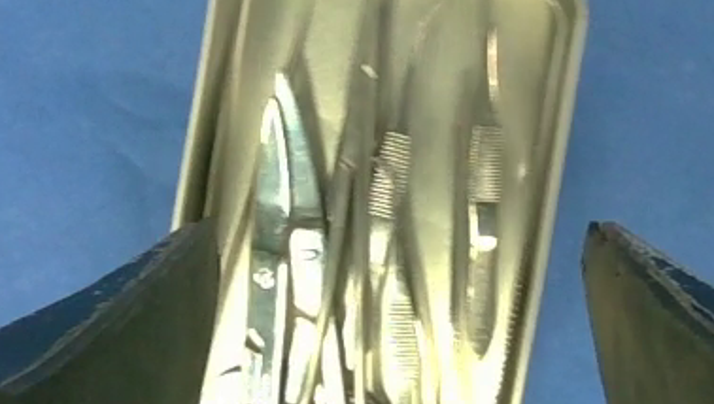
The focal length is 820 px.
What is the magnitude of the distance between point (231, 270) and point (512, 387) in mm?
80

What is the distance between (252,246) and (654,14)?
12.2 cm

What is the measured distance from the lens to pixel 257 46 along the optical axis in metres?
0.21

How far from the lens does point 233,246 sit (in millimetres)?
221

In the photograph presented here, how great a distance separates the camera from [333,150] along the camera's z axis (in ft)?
0.71

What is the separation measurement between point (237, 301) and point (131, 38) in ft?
0.25

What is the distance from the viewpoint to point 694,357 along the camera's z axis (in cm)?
9.0

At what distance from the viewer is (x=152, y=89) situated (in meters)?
0.22

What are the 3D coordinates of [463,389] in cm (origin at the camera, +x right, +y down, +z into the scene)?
(2.9, 5.0, 21.9)

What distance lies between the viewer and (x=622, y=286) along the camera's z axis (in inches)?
4.70

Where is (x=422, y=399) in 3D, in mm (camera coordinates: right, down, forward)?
(18, 52, 221)

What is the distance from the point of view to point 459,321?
21.7 centimetres

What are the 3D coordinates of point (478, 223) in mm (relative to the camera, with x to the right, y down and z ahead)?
(32, 5, 214)

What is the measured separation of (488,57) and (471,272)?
0.06 meters

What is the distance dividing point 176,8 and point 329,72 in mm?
44

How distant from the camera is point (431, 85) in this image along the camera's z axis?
211mm

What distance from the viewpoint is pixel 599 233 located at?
137 millimetres
